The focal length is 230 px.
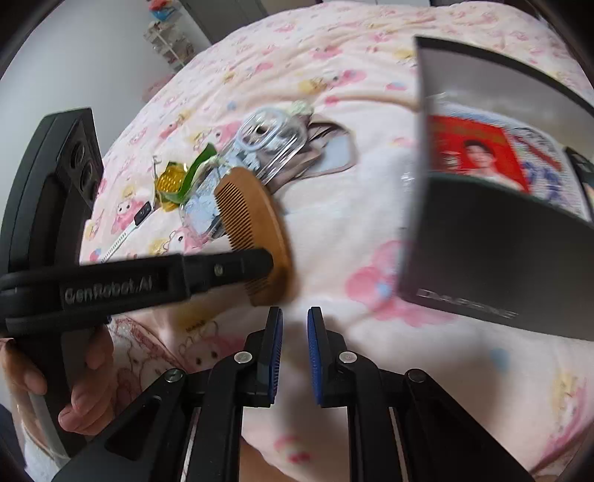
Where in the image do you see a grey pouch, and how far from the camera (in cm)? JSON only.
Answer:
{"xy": [330, 152], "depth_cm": 20.5}

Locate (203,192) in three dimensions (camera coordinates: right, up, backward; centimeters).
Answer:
(-9.2, 6.2, -21.3)

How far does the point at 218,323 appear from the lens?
0.532 feet

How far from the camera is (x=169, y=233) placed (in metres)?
0.245

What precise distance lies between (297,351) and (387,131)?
0.220 meters

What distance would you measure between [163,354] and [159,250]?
132mm

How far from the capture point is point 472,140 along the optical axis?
123 millimetres

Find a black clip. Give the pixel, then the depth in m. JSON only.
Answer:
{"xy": [217, 227], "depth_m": 0.196}

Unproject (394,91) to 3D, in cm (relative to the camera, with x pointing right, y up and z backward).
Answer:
(12.7, 20.8, -21.8)

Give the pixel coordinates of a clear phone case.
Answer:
(271,145)

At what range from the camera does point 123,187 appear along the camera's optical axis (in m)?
0.351

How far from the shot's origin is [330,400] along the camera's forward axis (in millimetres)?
64

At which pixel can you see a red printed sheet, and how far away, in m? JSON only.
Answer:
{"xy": [479, 152], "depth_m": 0.117}

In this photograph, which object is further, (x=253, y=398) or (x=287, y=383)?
(x=287, y=383)

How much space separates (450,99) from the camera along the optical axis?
0.156 m

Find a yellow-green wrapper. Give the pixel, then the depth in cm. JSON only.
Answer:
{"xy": [175, 182], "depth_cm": 26.3}

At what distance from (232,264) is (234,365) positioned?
0.058m

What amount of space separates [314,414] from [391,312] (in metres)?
0.078

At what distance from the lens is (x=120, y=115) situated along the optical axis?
1257 millimetres

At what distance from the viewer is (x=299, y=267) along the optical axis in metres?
0.161

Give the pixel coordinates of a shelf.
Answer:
[167,41]

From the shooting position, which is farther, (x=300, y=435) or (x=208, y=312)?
(x=208, y=312)

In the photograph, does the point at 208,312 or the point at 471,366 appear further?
the point at 208,312
